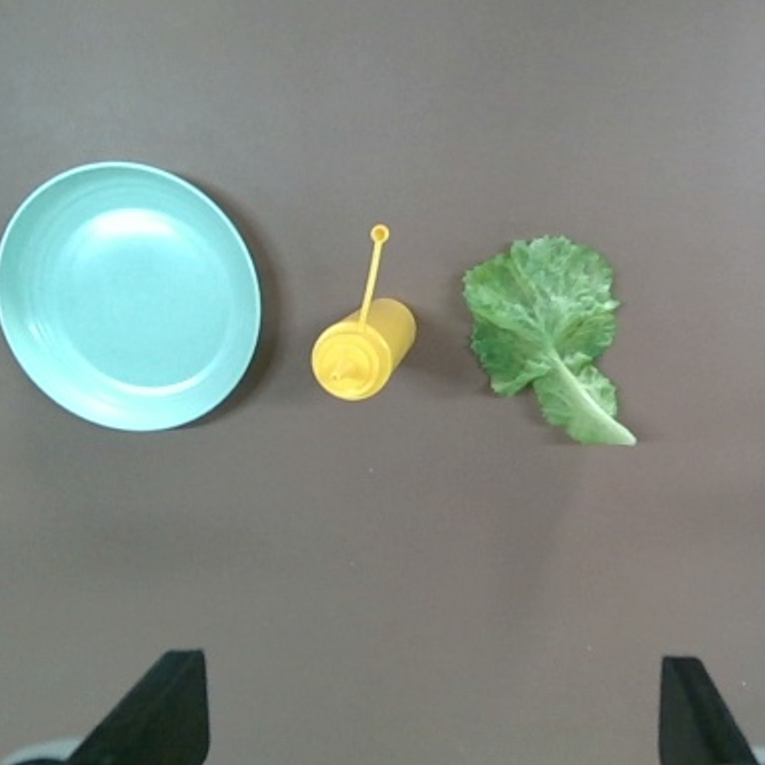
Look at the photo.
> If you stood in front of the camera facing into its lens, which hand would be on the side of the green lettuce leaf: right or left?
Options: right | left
left
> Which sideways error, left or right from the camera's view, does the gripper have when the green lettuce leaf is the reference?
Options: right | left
left
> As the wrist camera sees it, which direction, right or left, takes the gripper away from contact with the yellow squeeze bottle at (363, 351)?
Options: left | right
right
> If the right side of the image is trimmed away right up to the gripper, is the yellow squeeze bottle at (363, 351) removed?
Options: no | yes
no
